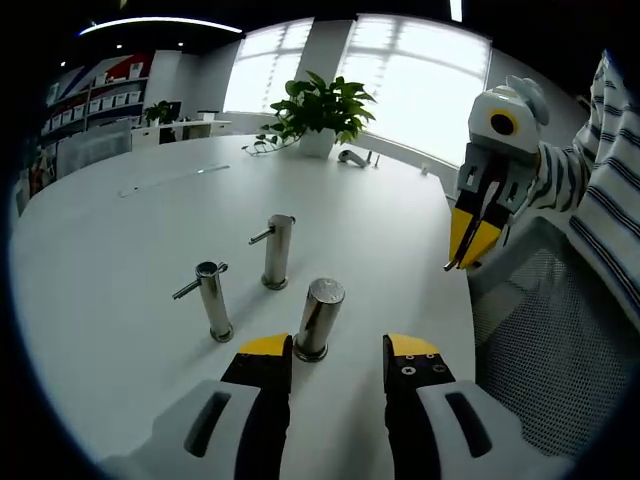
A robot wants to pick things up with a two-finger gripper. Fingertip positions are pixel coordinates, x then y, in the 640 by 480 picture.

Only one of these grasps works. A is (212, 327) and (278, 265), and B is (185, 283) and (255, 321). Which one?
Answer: B

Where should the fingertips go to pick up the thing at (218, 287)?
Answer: [[164, 320], [248, 291]]

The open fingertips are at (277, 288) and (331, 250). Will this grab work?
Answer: No

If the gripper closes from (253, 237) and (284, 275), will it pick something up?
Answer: Yes

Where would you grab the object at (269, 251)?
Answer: [[233, 250], [317, 258]]

